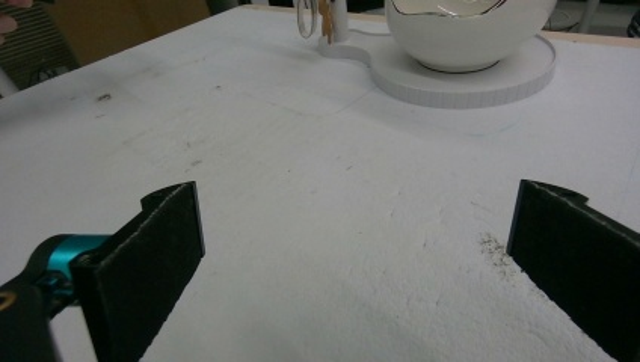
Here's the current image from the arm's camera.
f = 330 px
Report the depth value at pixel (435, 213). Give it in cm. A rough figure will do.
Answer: Around 19 cm
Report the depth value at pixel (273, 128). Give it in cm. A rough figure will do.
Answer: Around 29 cm
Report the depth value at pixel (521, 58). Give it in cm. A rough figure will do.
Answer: Around 30 cm
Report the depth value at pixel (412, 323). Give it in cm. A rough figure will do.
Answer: Around 15 cm
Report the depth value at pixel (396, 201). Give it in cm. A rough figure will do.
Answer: Around 20 cm
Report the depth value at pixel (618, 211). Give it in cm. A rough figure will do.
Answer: Around 17 cm
